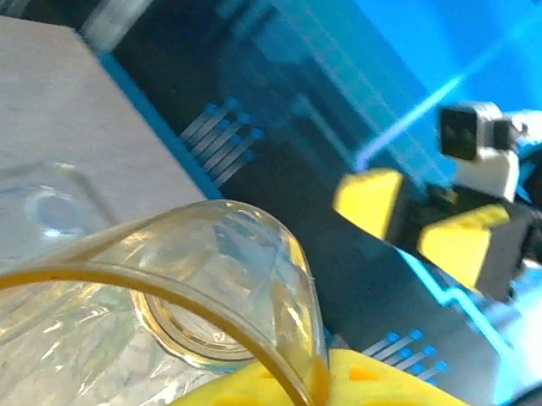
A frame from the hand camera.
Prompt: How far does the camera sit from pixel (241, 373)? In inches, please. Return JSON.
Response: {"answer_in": 3.1}

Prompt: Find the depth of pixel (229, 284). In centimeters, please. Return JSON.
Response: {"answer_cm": 7.7}

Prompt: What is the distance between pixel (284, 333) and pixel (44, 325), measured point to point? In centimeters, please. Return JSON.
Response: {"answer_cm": 5.9}

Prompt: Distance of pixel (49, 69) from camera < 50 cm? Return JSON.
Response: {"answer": false}

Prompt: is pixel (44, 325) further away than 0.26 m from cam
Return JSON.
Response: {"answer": false}

